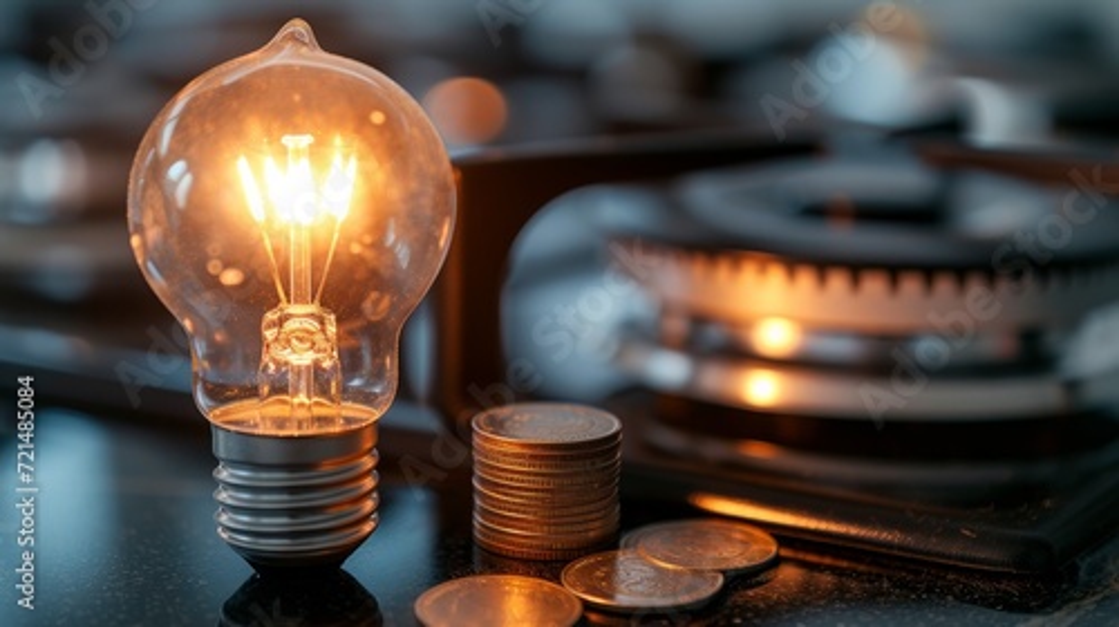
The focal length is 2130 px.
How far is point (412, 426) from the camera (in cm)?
41.4
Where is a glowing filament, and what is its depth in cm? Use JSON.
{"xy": [298, 211], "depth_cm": 35.2}
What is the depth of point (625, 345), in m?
0.457
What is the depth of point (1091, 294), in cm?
43.3
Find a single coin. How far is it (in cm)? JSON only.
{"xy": [636, 583], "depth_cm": 34.2}
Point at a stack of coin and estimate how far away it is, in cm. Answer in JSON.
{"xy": [547, 480], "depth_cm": 35.3}
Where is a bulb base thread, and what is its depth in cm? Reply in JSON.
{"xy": [296, 496], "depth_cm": 33.4}
